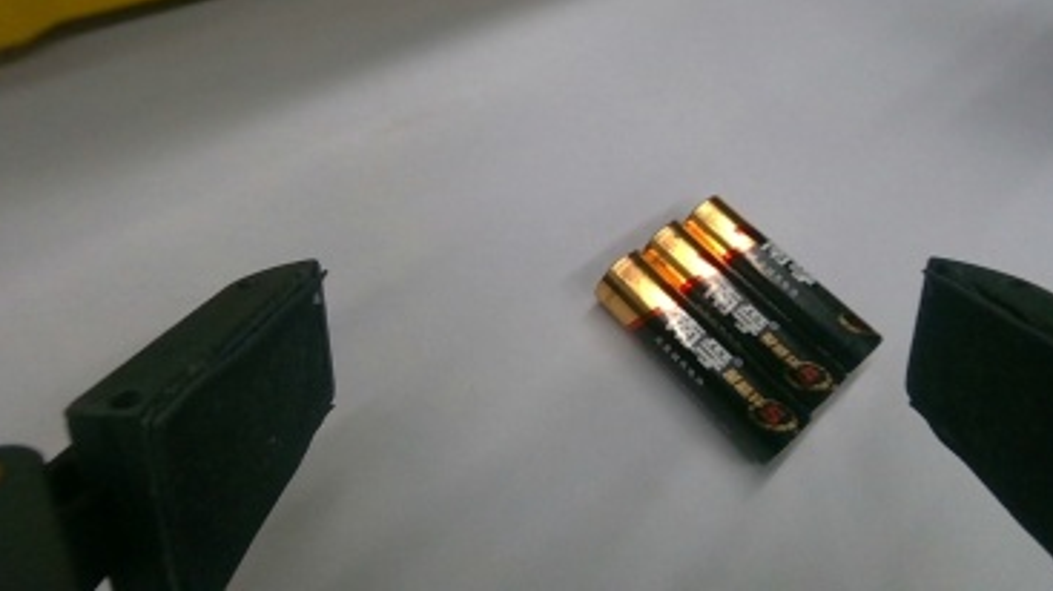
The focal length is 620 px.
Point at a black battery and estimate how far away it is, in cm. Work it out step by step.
Pixel: (761, 339)
Edges: (653, 239), (828, 395)
Apparent size = √((828 - 653)² + (395 - 239)²) = 234 px
Physical size ≈ 4.9 cm
Depth = focal length · physical size / apparent size = 620 · 4.9 / 234 = 13.0 cm
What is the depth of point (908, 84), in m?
0.213
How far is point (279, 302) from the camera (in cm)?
7.6
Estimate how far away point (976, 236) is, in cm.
17.3
